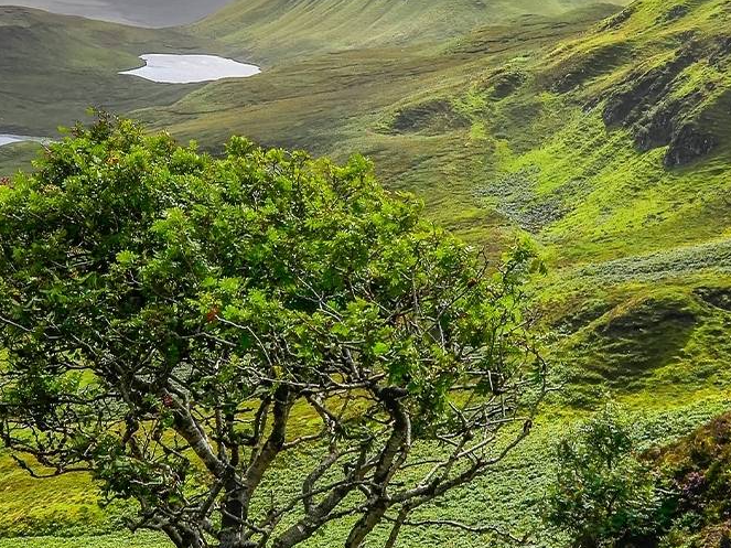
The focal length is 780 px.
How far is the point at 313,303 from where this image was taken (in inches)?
845

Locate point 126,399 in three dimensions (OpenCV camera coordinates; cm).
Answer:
(-556, 301, 2059)

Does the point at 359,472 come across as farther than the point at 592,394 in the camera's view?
No

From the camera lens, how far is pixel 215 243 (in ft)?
67.9

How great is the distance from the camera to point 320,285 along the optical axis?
20677 millimetres

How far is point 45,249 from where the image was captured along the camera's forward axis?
2160 cm

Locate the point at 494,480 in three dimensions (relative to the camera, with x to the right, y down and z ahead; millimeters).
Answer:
(8589, 13504, 51053)

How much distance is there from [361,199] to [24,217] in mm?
9179

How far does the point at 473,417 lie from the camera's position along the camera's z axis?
72.6 feet

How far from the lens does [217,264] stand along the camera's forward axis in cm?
2094

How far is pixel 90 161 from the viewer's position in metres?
22.9

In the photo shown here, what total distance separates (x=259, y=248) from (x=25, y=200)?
244 inches

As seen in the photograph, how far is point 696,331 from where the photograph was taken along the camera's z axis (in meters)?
61.7

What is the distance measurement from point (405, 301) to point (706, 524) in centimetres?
1234

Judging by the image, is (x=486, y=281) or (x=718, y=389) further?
(x=718, y=389)

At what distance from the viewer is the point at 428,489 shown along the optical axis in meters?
21.1

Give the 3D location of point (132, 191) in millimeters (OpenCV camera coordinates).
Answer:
(-5898, -2208, 22124)

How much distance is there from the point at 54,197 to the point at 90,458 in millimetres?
6655

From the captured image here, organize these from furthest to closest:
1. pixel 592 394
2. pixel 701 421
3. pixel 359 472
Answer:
1. pixel 592 394
2. pixel 701 421
3. pixel 359 472

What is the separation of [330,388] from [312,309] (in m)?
2.44

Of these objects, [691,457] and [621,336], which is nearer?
[691,457]

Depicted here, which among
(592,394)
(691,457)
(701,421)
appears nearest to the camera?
(691,457)

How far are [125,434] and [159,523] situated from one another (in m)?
2.44
